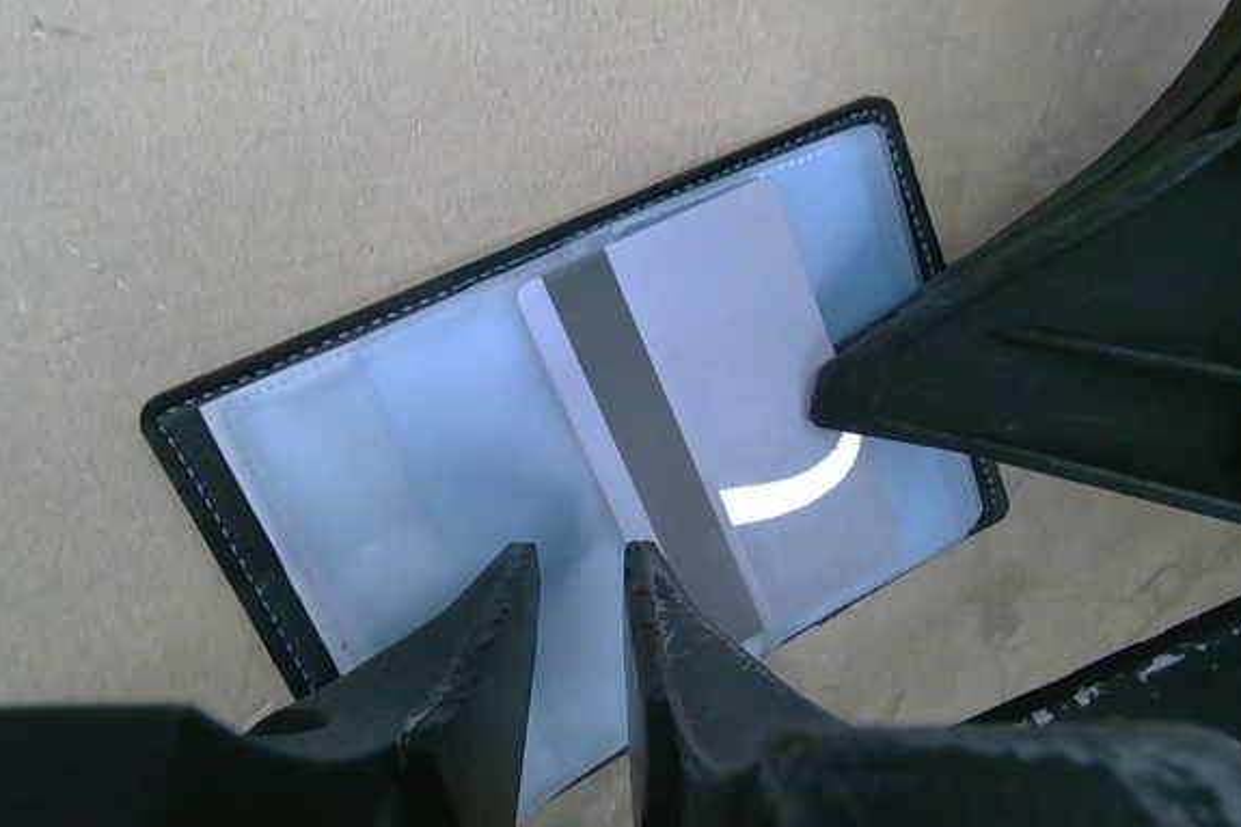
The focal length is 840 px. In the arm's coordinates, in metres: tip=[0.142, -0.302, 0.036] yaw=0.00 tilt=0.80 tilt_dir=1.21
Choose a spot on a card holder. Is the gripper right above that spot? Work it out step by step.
Card holder: at (352, 467)
Where the gripper would land: (554, 540)
Gap right in the image ≈ -0.037 m
Gap up in the image ≈ 0.016 m
Image right, in the arm's axes = (cos(yaw), sin(yaw)) = (cos(0.00), sin(0.00)) = (1.000, 0.000)
Image up, in the arm's axes = (-sin(yaw), cos(yaw)) = (0.000, 1.000)
Move = gap right · image right + gap up · image up = -0.037 · (1.000, 0.000) + 0.016 · (0.000, 1.000) = (-0.037, 0.016) m
New position = tip + move = (0.142, -0.302) + (-0.037, 0.016) = (0.105, -0.286) m
Distance to move = √((-0.037)² + 0.016²) = 0.040 m
Lined up (within 0.02 m)? 0.040 ≥ 0.02, so no
